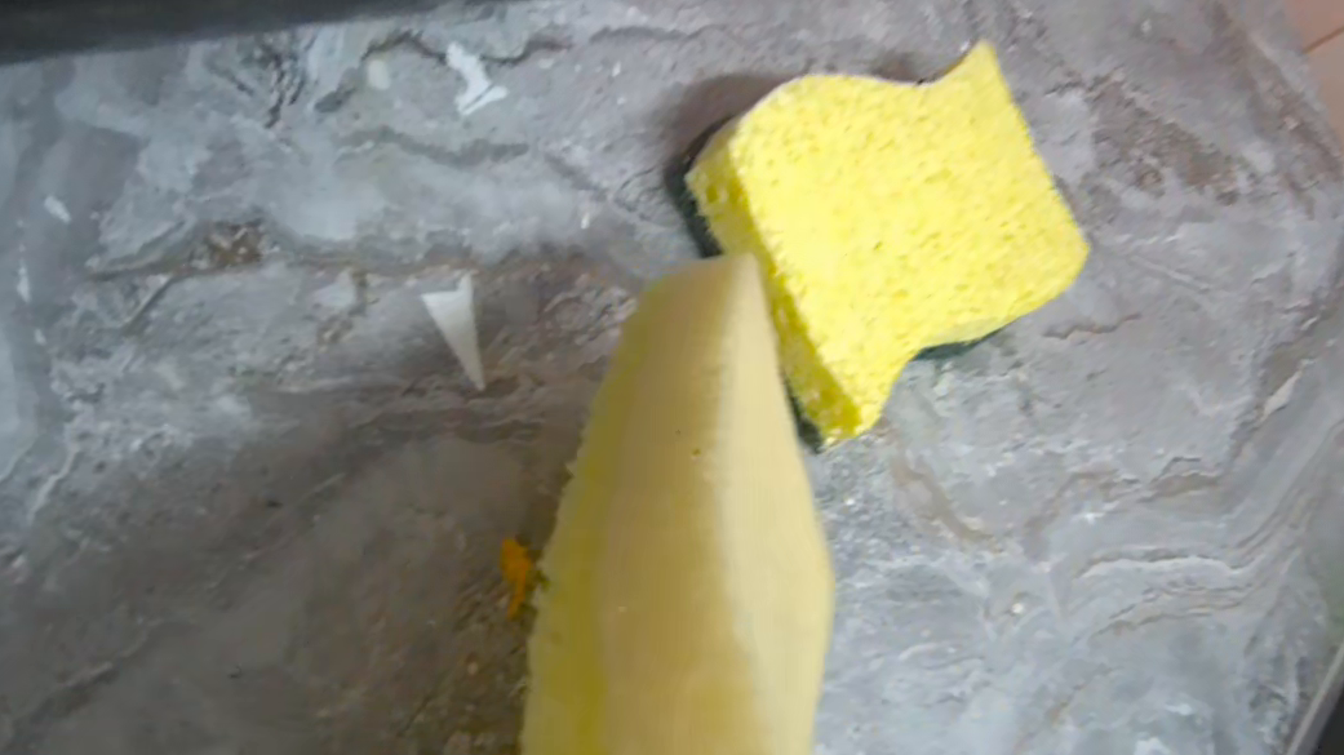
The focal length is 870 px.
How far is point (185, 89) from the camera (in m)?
0.139
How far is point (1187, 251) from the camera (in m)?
0.335
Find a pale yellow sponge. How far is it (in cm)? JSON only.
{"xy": [885, 191], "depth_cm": 19.9}
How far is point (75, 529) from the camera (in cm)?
11.9
